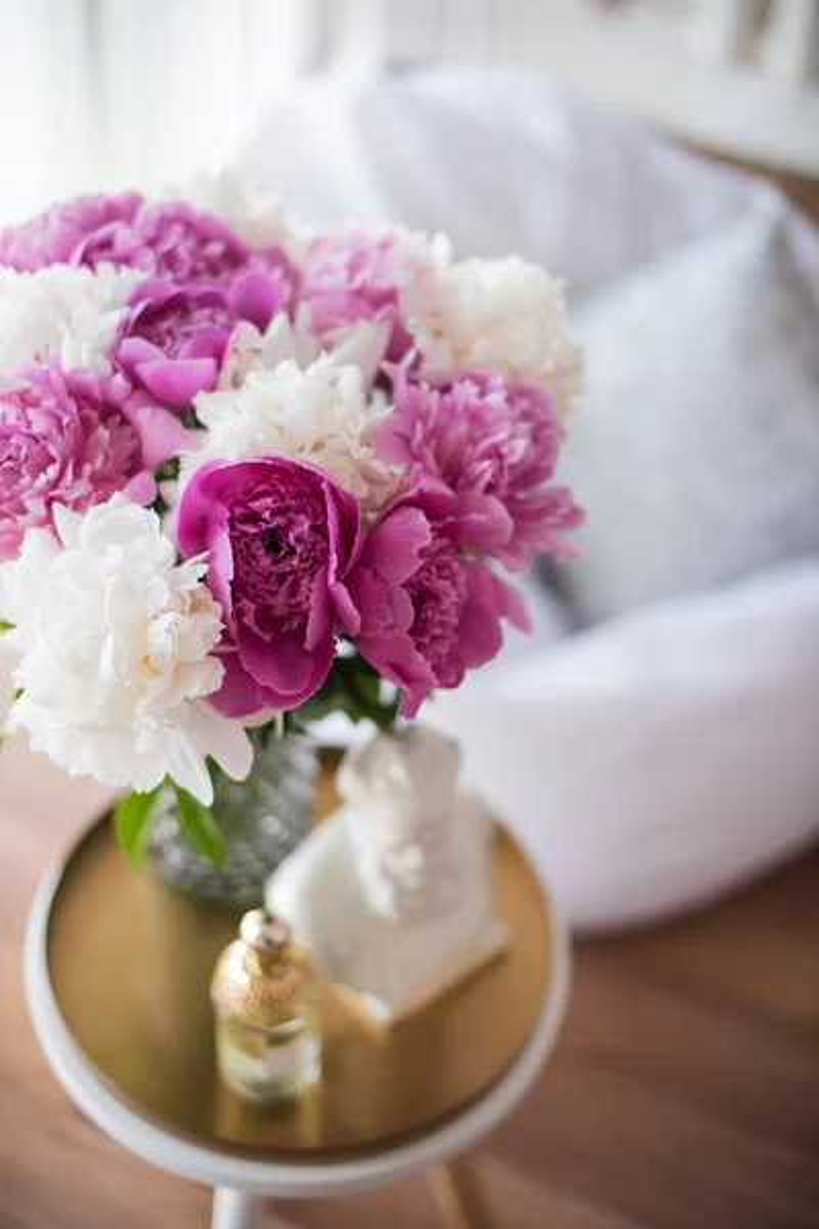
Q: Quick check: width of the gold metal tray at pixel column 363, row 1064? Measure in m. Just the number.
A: 0.315
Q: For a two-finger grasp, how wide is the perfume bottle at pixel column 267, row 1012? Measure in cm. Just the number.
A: 6.4
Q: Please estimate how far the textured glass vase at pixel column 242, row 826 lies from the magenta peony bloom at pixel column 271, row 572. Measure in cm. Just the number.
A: 36.1
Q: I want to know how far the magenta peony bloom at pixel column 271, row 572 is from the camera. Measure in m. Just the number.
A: 0.969
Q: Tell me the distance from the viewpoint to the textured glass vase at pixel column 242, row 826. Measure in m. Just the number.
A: 1.288
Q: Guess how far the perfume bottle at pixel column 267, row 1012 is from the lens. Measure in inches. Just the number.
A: 46.2
